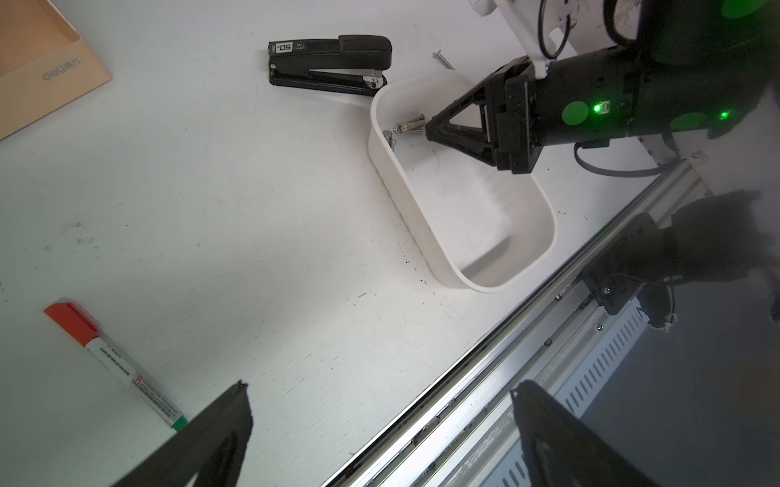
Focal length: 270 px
> Closer to the TCP: the black stapler or the marker pen?
a) the black stapler
b) the marker pen
b)
> You're trying to reach the box at (63, 66). Move left or right?
a) right
b) left
b)
> What is the vertical displacement of the box at (63, 66) from the gripper axis in the end effector's frame?
a) 10.9 cm up
b) 10.9 cm down
a)
> How far does the hand need to go straight ahead to be even with the box at (63, 66)?
a) 48.3 cm
b) 22.6 cm
c) 10.6 cm
d) 5.0 cm
b)
